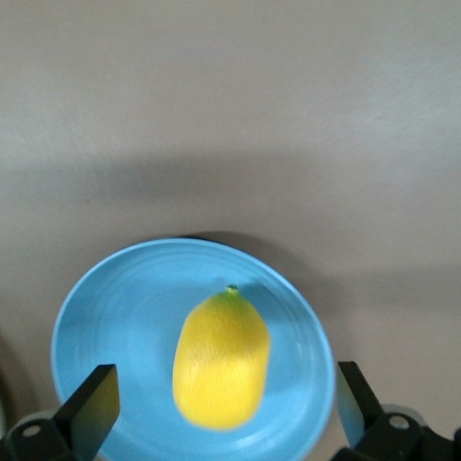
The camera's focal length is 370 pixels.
**Question:** In this image, is the blue plate at [115, 317] less than 9.9 centimetres from the tips of the fingers?
**Answer:** No.

**Question:** From the tips of the fingers, how far forward along the approach axis is the lemon at [221, 359]? Round it. Spell it out.
**Answer:** Four centimetres.

